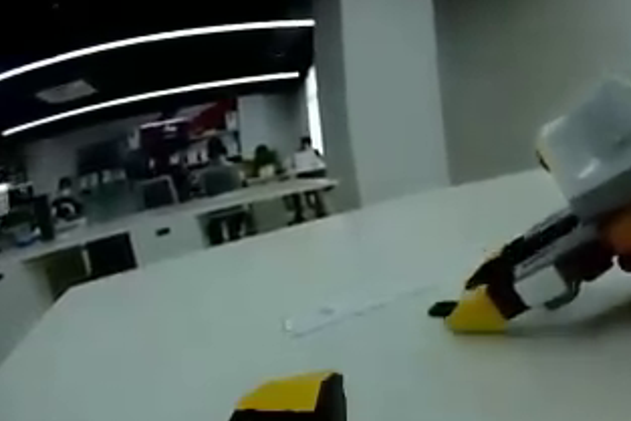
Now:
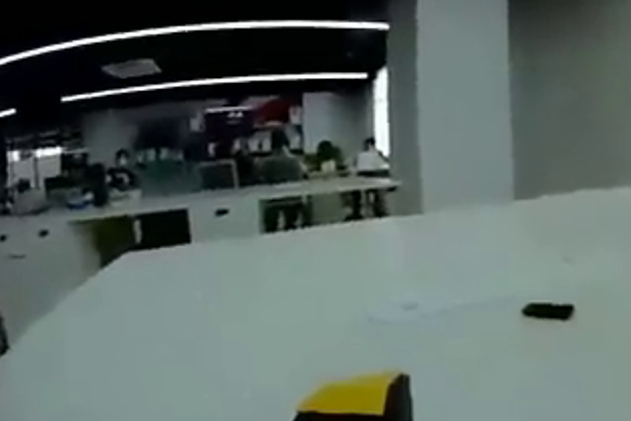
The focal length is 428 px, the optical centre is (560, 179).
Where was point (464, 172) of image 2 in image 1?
[398, 163]
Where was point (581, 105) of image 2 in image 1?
[511, 86]
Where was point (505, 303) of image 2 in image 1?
[416, 302]
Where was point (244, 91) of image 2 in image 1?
[178, 103]
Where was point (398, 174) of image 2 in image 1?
[334, 172]
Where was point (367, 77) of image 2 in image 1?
[299, 76]
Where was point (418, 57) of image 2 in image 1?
[344, 52]
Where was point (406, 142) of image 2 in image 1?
[339, 138]
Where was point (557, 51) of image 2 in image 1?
[484, 33]
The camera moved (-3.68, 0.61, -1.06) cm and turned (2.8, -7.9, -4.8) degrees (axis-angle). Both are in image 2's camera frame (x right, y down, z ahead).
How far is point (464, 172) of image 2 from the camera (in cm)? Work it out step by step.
Match in image 1: (398, 163)
Lens distortion: too large to triangulate
Estimated depth ≈ 269.6 cm
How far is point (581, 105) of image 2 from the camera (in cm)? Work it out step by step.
Match in image 1: (511, 86)
Lens distortion: small
Corrected for the turn = (511, 86) rotated by (-2.8, 7.9, 4.8) degrees = (577, 107)
Shift in x = 577 − 581 = -4 px, too small to triangulate
Estimated depth ≈ 328.0 cm
